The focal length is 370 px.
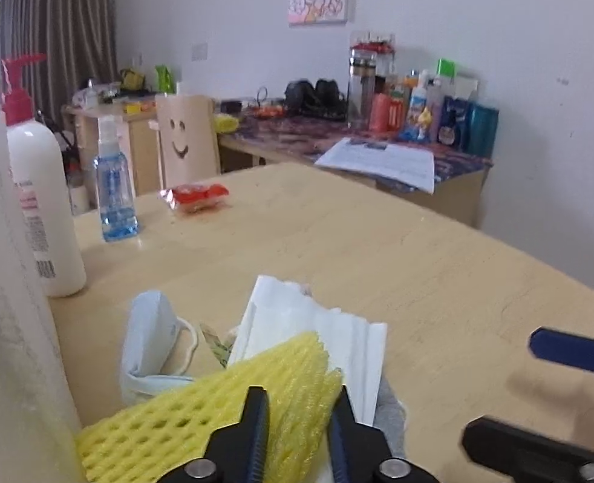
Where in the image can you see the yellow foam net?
[172,434]

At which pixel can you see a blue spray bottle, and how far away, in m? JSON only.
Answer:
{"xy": [115, 192], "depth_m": 0.345}

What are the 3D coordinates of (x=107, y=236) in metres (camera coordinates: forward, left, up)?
(0.354, 0.197, 0.011)

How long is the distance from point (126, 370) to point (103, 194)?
25.2 centimetres

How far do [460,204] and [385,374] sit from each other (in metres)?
0.796

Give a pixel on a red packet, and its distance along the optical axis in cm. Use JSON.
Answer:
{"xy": [196, 198], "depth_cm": 41.3}

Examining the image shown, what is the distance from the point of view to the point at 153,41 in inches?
89.55

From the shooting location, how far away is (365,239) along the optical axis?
38.1 centimetres

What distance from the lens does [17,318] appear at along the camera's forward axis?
0.313 feet

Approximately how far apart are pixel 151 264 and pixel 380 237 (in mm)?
232

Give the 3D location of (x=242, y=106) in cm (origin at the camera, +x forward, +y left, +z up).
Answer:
(131.3, 19.9, 50.7)

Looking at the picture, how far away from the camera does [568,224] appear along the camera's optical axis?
82.5 centimetres

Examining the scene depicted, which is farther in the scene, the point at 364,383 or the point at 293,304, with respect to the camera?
the point at 293,304

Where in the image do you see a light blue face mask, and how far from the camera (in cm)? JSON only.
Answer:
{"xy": [151, 340], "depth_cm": 18.1}

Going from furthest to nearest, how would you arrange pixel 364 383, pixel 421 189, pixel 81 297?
pixel 421 189 > pixel 81 297 > pixel 364 383

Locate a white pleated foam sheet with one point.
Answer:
[323,334]

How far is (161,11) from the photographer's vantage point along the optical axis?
2096mm

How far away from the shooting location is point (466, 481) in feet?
0.472

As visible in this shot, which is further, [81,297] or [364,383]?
[81,297]

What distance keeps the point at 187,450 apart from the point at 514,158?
42.43 inches

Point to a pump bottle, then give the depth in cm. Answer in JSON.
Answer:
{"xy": [42, 195], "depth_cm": 22.6}

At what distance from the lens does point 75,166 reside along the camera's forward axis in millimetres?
2410

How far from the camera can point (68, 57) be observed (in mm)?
2596
